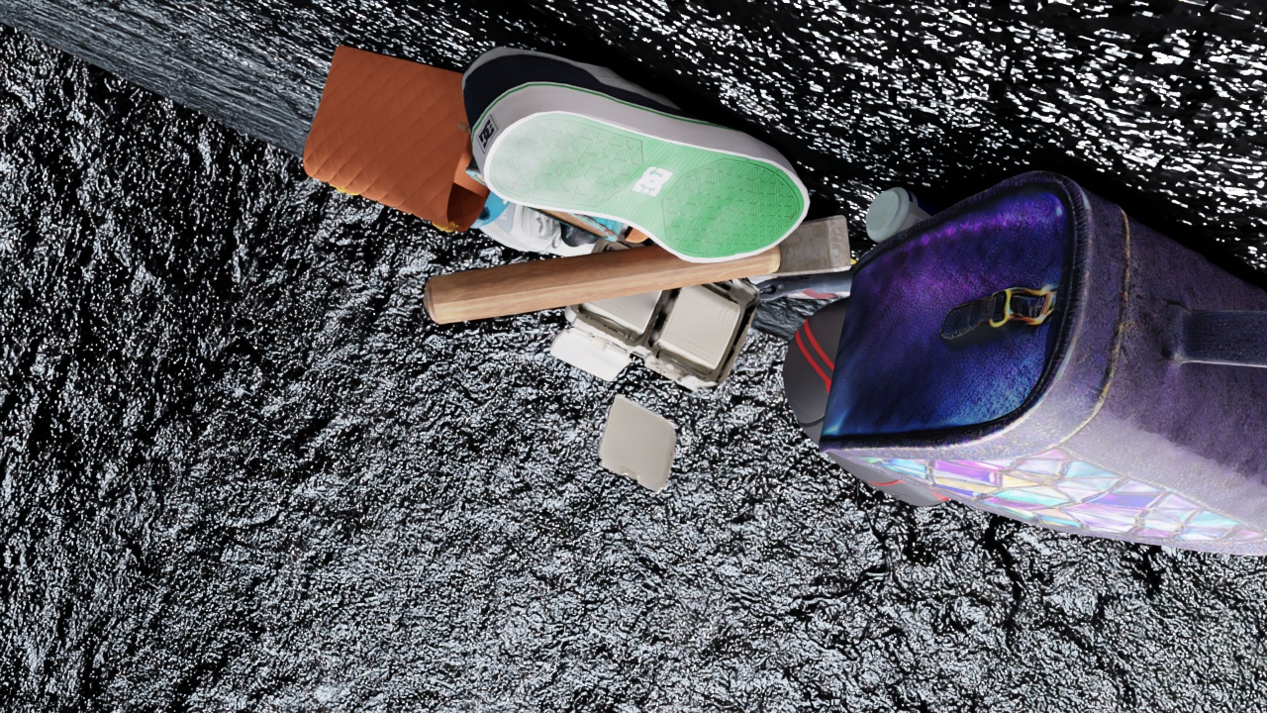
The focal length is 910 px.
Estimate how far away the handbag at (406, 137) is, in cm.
70.9
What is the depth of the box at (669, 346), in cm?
76.5
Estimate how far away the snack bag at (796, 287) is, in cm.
92.1
